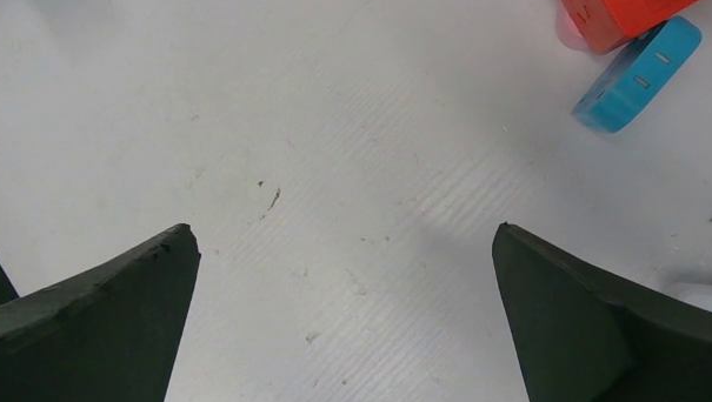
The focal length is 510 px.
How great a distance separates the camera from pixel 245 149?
368 millimetres

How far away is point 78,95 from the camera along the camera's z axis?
42.5cm

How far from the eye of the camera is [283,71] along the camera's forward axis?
1.183ft

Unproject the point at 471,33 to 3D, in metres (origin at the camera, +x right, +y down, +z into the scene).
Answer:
(0.073, -0.107, 0.318)

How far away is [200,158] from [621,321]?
342mm

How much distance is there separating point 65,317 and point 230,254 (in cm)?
29.0

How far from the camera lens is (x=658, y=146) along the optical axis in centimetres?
28.2

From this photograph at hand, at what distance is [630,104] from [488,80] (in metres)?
0.107

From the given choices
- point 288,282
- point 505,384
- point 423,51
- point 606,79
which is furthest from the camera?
point 288,282

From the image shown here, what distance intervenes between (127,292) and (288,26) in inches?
11.63

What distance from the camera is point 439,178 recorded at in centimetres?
32.1

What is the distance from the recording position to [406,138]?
1.080 ft

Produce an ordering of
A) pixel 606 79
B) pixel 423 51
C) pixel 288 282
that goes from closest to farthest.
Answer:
pixel 606 79, pixel 423 51, pixel 288 282

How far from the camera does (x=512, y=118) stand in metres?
0.308

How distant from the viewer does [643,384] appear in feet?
0.253

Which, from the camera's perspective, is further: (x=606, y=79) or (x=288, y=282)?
(x=288, y=282)

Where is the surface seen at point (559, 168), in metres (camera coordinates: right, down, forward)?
(0.119, -0.019, 0.298)

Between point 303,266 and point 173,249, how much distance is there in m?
0.223

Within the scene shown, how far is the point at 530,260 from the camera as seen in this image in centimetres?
12.3

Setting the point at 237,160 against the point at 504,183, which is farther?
the point at 237,160

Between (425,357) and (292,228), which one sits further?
(292,228)

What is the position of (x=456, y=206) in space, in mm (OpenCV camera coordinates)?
(62, 3, 317)

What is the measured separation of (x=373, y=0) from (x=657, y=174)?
20.7 centimetres
